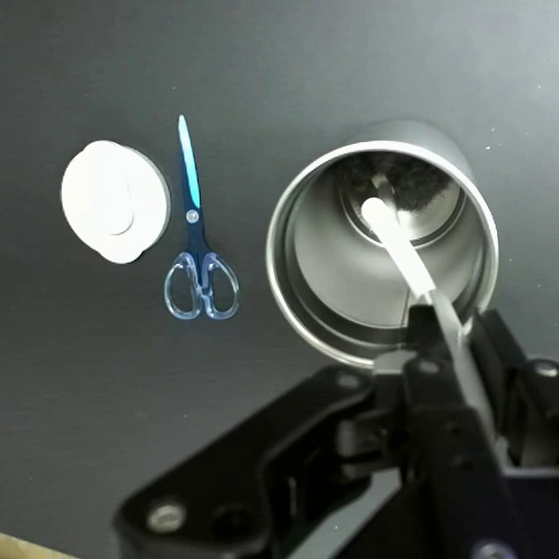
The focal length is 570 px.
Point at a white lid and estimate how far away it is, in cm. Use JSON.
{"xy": [114, 189], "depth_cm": 44.2}
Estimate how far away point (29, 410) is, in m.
0.53
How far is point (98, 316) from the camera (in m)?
0.49
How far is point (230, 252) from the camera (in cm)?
45.7
